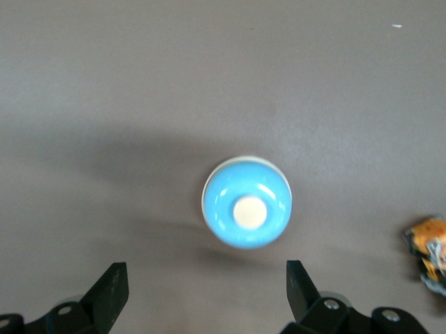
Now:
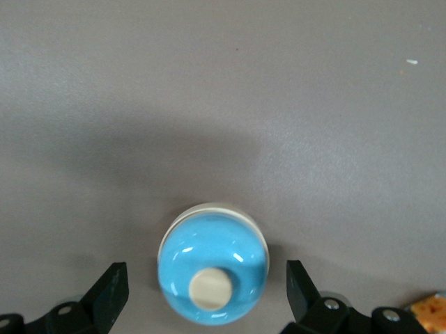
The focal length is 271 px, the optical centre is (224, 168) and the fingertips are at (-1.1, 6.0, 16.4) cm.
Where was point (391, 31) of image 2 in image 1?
[377, 2]
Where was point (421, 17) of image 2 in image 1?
out of view
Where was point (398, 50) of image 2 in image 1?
[384, 17]
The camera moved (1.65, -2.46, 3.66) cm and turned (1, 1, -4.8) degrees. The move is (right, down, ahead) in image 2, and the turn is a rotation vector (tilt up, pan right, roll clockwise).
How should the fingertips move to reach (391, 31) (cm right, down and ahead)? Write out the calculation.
Same point in image 1: (377, 2)
Lens distortion: small
Without the rotation = (377, 2) rotated by (-1, -1, 4.8) degrees = (382, 23)
Parallax in x = 382 - 391 = -9 px, too small to triangulate
Depth by eye: about 15.6 cm
Right of the camera = (x - centre x) * depth / focal length = (391 - 224) * 15.6 / 271 = 9.6 cm
Down from the camera = (y - centre y) * depth / focal length = (31 - 168) * 15.6 / 271 = -7.9 cm
From the fingertips = (right, down, depth) - fingertips = (9.6, -7.9, 15.6) - (-1.1, 6.0, 16.4) = (10.7, -13.9, -0.8) cm
Would closing now pinch that exact spot? no
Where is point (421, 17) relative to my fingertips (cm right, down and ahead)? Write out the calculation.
Same point in image 1: out of view, so can't triangulate
Depth by eye: about 15.6 cm
Right of the camera: about 11.5 cm
Down from the camera: about -8.8 cm
From the fingertips = (right, down, depth) - fingertips = (11.5, -8.8, 15.6) - (-1.1, 6.0, 16.4) = (12.6, -14.8, -0.8) cm
Would closing now pinch that exact spot? no
